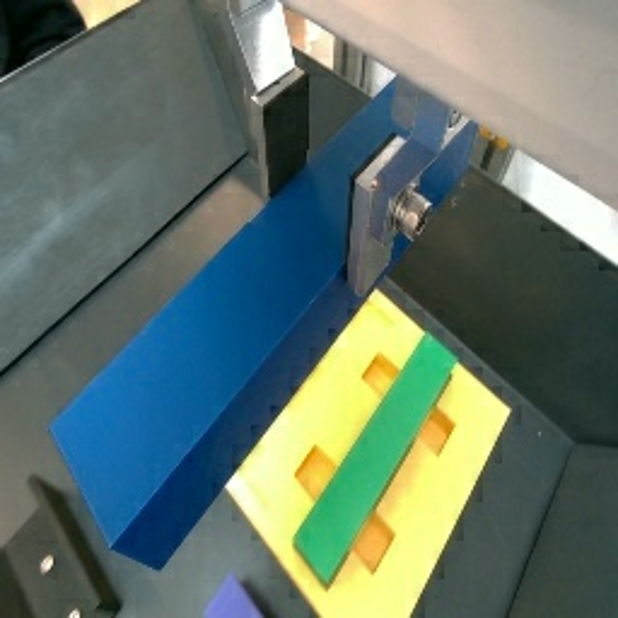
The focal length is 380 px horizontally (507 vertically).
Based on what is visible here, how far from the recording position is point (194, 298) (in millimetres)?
137

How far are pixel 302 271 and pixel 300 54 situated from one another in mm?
422

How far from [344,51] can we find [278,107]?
50.2 cm

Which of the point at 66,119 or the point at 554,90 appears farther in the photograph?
the point at 66,119

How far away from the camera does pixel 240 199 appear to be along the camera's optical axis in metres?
0.572

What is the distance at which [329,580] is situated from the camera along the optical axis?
0.298m

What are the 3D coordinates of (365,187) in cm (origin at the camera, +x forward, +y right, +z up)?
(11.2, 1.9, 2.7)

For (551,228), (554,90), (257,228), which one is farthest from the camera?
(551,228)

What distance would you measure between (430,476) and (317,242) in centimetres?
27.1

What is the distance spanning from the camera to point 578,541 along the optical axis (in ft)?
1.132

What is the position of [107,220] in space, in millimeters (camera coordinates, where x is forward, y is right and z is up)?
(507, -264, 89)

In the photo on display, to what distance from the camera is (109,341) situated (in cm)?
47.3

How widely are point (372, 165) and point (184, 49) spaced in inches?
21.30

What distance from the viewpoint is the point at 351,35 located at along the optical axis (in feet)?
0.263

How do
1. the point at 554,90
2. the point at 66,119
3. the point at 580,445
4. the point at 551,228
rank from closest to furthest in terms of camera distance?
the point at 554,90 < the point at 551,228 < the point at 580,445 < the point at 66,119

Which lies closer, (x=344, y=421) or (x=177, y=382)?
(x=177, y=382)

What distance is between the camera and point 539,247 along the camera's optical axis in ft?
1.153

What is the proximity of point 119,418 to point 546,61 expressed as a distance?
0.124 m

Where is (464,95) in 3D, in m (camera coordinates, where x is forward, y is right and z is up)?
(0.068, 0.030, 0.029)

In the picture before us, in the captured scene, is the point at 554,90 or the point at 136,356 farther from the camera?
the point at 136,356

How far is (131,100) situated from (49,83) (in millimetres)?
96

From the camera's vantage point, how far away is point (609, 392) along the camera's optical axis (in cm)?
36.1

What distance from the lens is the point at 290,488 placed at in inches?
13.68
